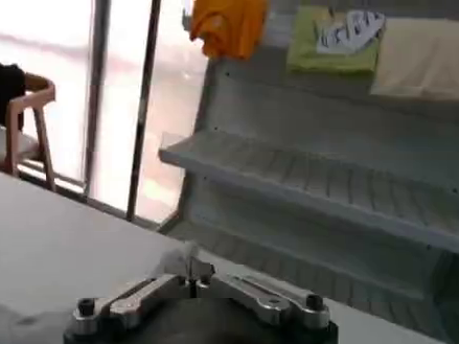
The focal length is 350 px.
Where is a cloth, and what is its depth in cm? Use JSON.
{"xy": [433, 54], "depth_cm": 70.6}
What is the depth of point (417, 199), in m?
0.97
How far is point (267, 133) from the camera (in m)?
1.25
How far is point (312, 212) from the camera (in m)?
1.24
